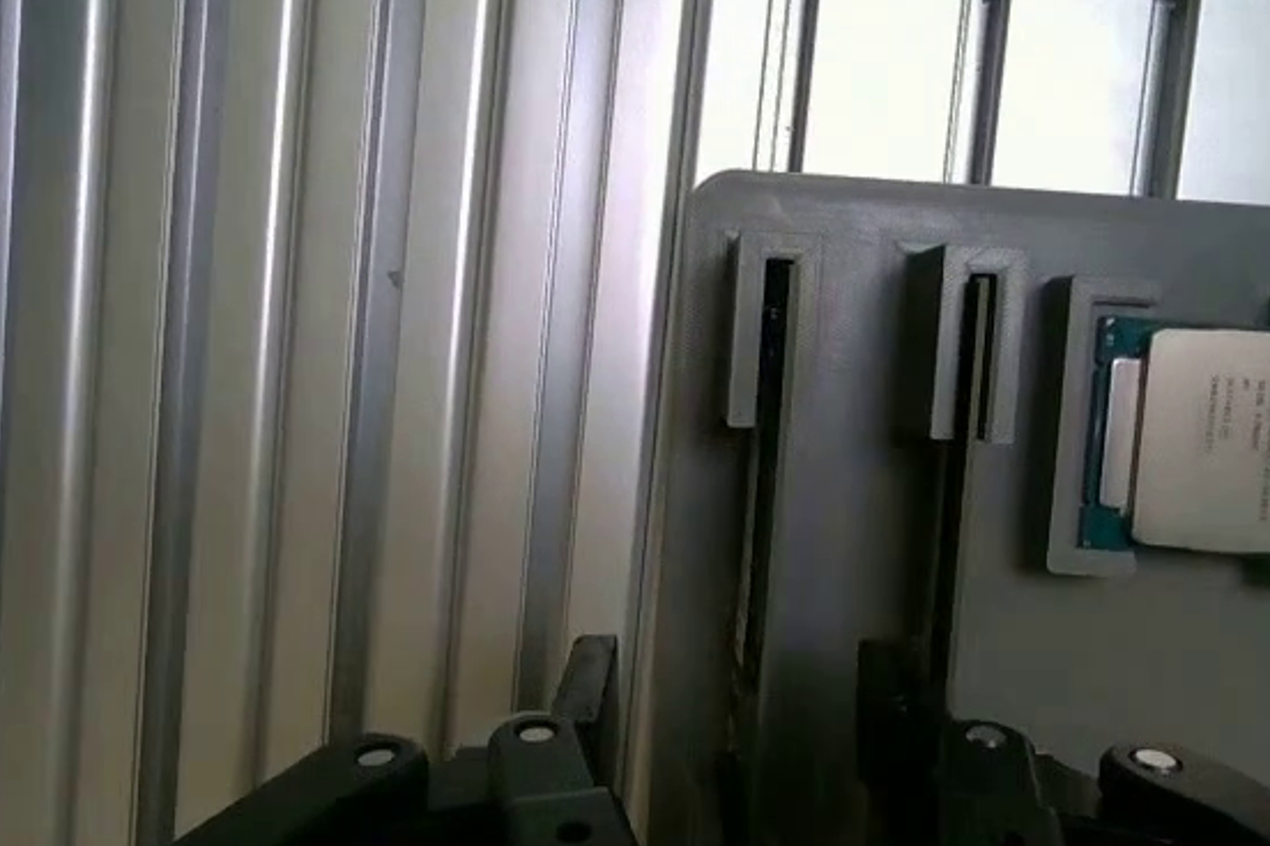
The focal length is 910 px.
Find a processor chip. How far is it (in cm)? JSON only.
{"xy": [1236, 433], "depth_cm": 17.0}
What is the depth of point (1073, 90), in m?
0.185
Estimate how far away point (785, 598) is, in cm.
18.5
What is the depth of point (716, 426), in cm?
18.5
